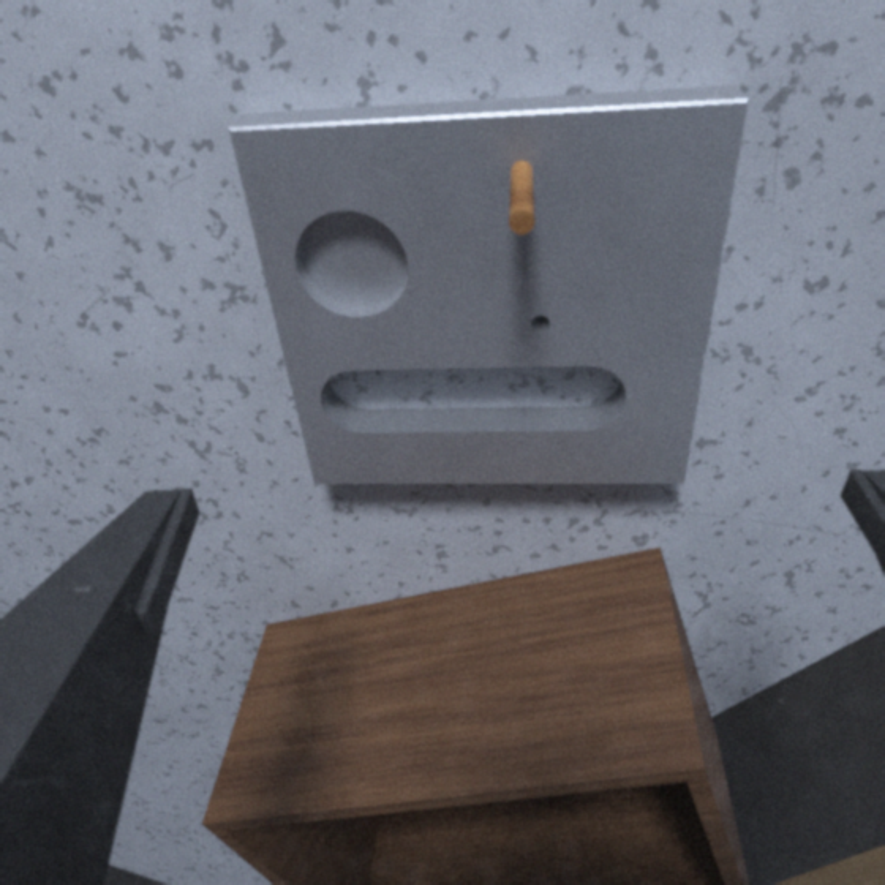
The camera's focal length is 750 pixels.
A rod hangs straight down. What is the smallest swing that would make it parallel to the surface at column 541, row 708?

0°

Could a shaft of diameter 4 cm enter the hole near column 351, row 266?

no

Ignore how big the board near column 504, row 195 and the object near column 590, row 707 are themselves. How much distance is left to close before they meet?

3 cm

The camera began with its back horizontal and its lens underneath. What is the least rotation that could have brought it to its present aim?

39°

